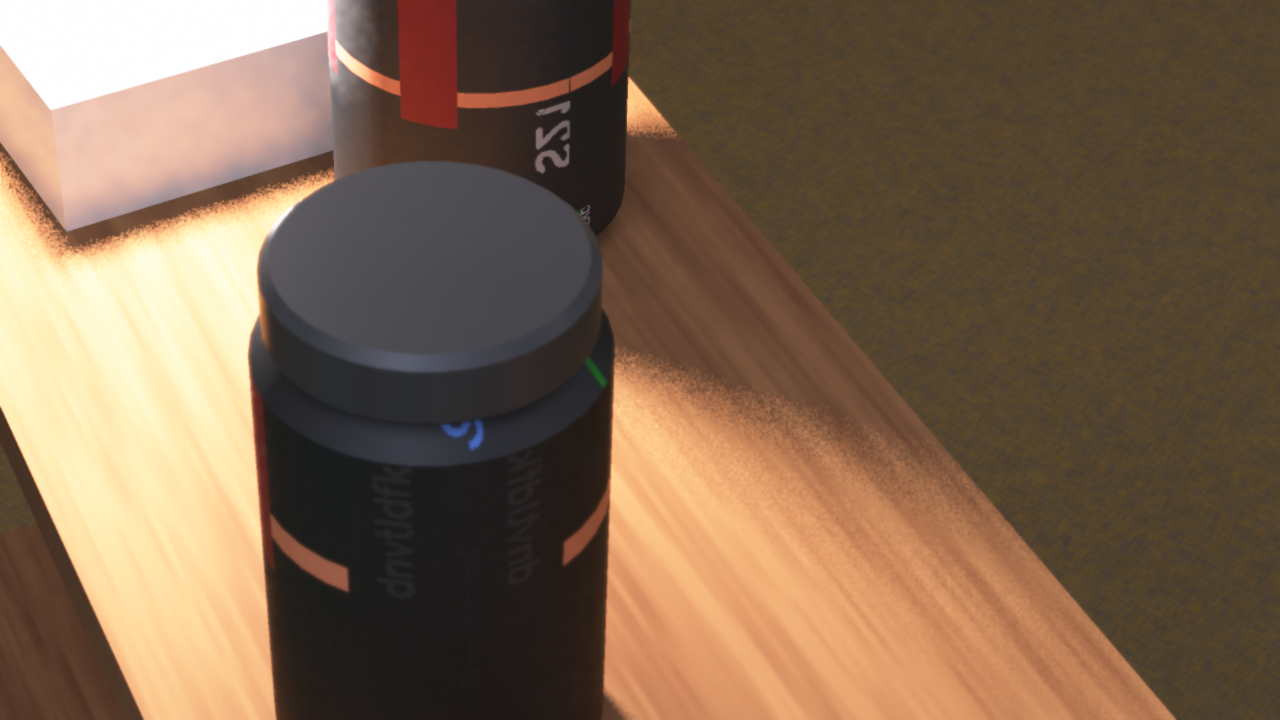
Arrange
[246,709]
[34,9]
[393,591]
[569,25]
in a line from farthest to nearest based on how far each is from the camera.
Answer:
1. [34,9]
2. [569,25]
3. [246,709]
4. [393,591]

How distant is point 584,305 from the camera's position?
1.473 ft

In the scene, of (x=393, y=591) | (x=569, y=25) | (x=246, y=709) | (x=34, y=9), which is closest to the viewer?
(x=393, y=591)

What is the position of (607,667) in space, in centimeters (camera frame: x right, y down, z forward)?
(-0.7, 6.2, 54.2)

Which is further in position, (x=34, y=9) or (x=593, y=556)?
(x=34, y=9)

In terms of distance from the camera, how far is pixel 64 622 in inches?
33.33

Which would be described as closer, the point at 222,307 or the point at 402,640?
the point at 402,640

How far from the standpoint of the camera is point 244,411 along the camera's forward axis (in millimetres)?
600

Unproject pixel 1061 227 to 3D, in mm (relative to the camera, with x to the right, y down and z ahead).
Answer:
(421, -132, 2689)

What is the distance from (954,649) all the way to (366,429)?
0.516 ft

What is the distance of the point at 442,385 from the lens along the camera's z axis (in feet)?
1.434

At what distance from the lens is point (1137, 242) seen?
8.770 feet

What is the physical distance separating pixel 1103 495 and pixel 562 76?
6.010 ft

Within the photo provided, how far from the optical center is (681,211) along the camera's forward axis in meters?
0.664

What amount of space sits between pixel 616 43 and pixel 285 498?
189 mm

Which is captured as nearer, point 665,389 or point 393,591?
point 393,591

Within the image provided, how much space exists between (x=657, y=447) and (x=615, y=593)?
0.047 m

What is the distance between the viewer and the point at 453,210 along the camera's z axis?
0.466m

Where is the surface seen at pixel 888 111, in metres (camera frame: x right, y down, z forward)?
(0.262, -0.262, 2.841)

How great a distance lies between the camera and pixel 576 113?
615 millimetres

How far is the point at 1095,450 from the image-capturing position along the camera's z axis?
7.955 ft

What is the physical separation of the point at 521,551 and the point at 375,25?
17.7cm

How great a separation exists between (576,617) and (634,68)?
2.431 metres
